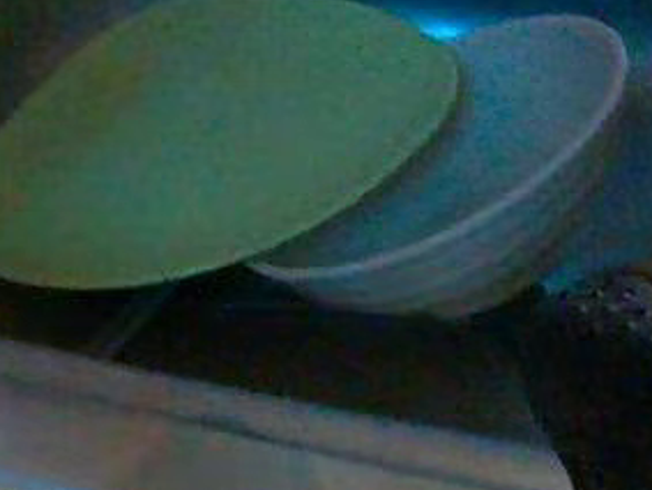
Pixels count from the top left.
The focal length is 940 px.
In the real scene, point (222, 488) and point (620, 304) are separated by 3.0 inches, point to point.
Point (1, 205) and point (620, 304) differ in depth, and the closer of them is point (620, 304).
The camera sees point (222, 488) at a depth of 5.8 inches.
From the viewpoint of this photo, point (344, 339) is 14.9 inches away.
The difference in camera distance, point (392, 320) minus point (434, 438), is 9.1 inches.
The 3D distance between point (1, 205) and point (114, 461) comes to 11.1 inches.
The estimated depth of point (114, 461) from the camera is 5.9 inches.
